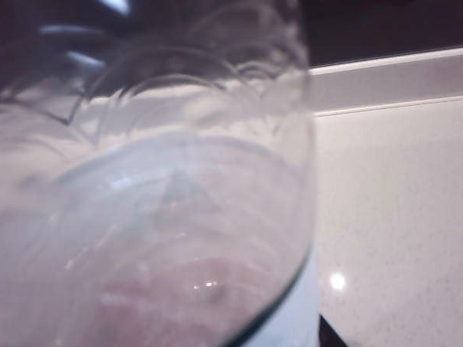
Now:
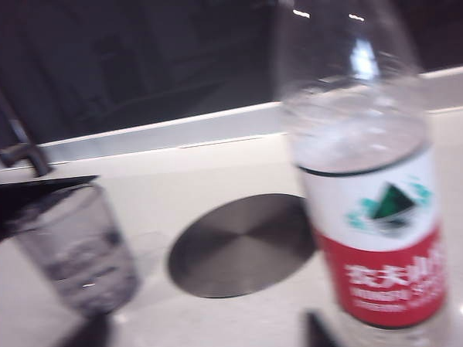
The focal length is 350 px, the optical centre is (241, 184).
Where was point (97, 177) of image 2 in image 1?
out of view
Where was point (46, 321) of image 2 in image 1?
out of view
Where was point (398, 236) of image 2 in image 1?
out of view
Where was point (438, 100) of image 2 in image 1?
[312, 101]
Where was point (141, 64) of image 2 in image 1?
out of view
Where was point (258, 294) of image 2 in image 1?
out of view
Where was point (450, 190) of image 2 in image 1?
[329, 222]
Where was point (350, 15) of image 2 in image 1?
out of view
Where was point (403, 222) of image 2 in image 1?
out of view
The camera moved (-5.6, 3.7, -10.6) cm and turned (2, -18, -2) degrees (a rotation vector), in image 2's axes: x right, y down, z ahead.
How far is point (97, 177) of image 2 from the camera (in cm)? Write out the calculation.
Match in image 1: out of view, so can't triangulate
Estimated depth ≈ 71.8 cm
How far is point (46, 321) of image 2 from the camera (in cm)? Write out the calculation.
Match in image 1: out of view, so can't triangulate
Estimated depth ≈ 32.9 cm
